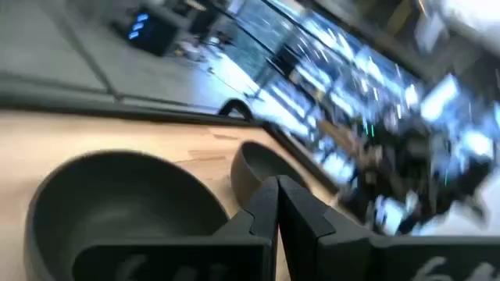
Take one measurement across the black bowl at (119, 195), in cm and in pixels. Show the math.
Actual span ≈ 14.0 cm
Edge pixels: (25, 234), (196, 179)
Span in the image = √((196 − 25)² + (234 − 179)²) = 180 px
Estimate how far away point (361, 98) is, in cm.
343.9
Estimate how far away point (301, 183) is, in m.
0.468
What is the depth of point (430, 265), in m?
0.036
